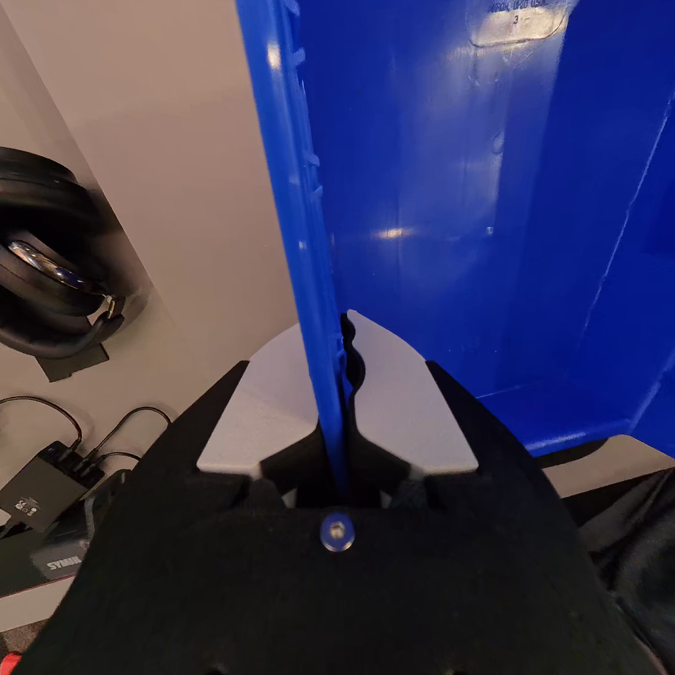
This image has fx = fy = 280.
**Distance of the spot at pixel (656, 607) from the lens? (in centimeters)**
35.5

**Estimate depth: the pale desk @ (164, 146). (in centimeters)**
22.0

**camera to the small black hub @ (40, 486) distance pls
(in centimeters)**
33.2

**farther from camera: the blue box @ (456, 182) or the spot at pixel (558, 304)?**
spot at pixel (558, 304)

**Distance of the spot at pixel (298, 399) from camera < 6 centimetres?**
No

**From where this photo was taken, how far away is the spot at pixel (43, 221)? (in centimeters)**
23.8

**Is the camera more than 24 centimetres away from the spot at pixel (359, 104)?**
No

**Could you estimate how far the spot at pixel (304, 582) is from the camera? (in centimeters)**
4.3

